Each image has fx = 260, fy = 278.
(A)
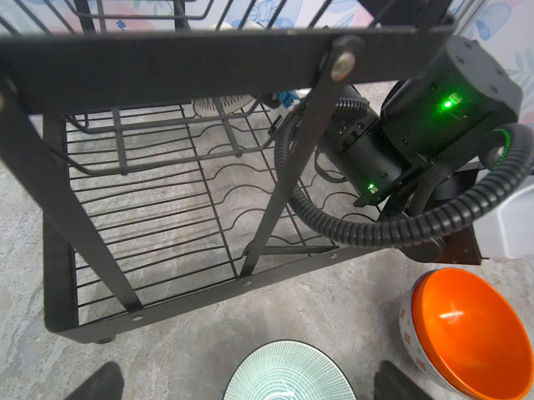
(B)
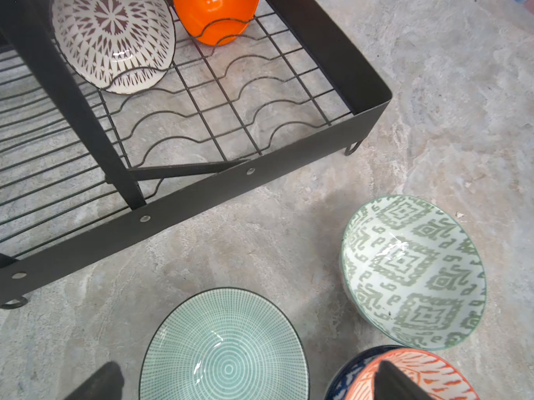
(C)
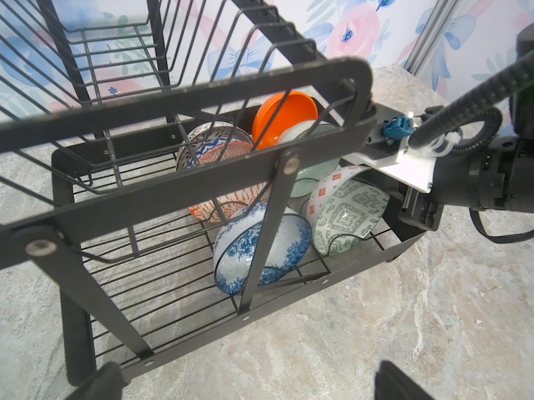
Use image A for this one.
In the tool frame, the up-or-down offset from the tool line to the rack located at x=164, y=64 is 92 millimetres up.
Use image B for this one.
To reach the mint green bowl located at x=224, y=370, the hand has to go left.
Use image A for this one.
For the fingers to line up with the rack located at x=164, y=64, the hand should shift 21 millimetres to the left.
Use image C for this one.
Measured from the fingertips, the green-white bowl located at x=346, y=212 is 304 millimetres away.
